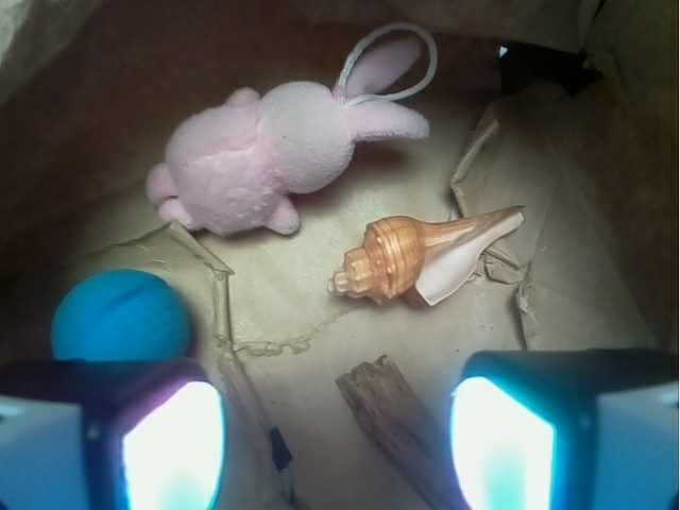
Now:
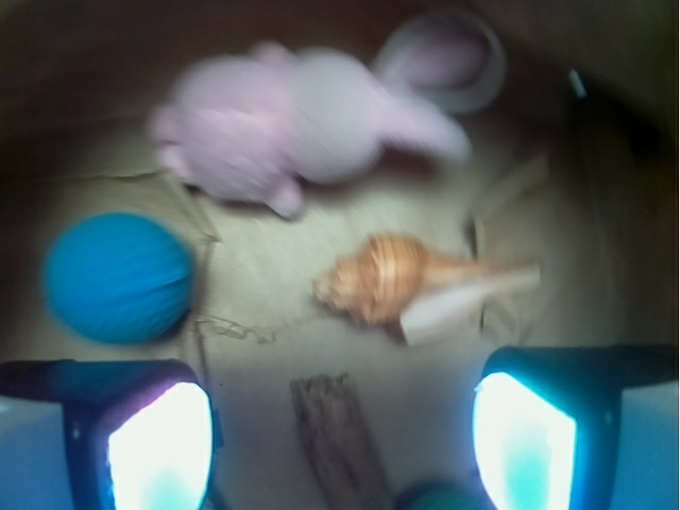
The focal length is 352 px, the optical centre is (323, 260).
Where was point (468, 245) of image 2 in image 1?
[453, 211]
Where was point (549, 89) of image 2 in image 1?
[477, 60]
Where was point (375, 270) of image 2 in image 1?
[382, 249]
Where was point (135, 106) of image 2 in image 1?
[128, 174]
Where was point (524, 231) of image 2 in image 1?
[496, 185]
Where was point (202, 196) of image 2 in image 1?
[207, 238]
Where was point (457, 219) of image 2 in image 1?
[437, 193]
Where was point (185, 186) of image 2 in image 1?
[190, 233]
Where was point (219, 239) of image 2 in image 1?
[232, 272]
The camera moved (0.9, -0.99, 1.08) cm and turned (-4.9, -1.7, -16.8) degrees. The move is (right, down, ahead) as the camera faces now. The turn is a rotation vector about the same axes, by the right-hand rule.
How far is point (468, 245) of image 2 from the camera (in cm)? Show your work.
Same point in image 1: (453, 211)
Lens distortion: small
Corrected for the turn = (453, 211) rotated by (4.9, 1.7, 16.8) degrees = (480, 222)
Disparity in y = 222 - 245 = -23 px
Pixels from centre = 222 - 260 = -38 px
Depth = (focal length * move down - pixels from centre * move ahead) / disparity = (352 * (-0.99) - (-38) * 1.08) / (-23) = (-348.48 - (-41.04)) / (-23) = -307.44 / (-23) = 13.4 cm
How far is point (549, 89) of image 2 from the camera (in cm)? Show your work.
Same point in image 1: (477, 60)
Lens distortion: too large to triangulate
Depth by eye: about 12.8 cm
